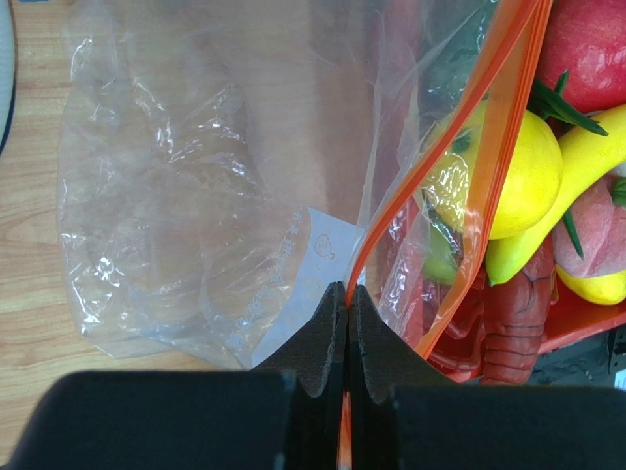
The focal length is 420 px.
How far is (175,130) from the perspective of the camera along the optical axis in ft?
0.939

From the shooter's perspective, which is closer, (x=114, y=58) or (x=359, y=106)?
(x=114, y=58)

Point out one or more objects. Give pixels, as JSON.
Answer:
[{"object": "orange-red zipper", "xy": [495, 166]}]

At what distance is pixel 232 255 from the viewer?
0.322 meters

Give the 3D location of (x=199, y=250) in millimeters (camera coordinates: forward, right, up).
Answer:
(314, -81, -12)

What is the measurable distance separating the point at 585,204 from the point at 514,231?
0.253 feet

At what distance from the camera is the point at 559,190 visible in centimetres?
24.7

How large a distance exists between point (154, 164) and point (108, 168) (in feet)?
0.090

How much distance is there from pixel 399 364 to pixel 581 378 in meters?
0.542

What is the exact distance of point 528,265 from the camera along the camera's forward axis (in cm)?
28.5

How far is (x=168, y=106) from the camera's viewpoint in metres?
0.281

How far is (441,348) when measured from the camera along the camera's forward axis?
304 millimetres

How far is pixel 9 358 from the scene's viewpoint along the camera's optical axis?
0.297 m

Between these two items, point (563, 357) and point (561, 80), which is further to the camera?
point (563, 357)

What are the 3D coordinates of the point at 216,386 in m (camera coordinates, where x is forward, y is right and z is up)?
(0.033, -0.007, -0.011)

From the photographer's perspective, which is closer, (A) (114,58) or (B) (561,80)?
(B) (561,80)

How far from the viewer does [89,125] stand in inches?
10.68

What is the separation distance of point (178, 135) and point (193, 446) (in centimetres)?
28.1
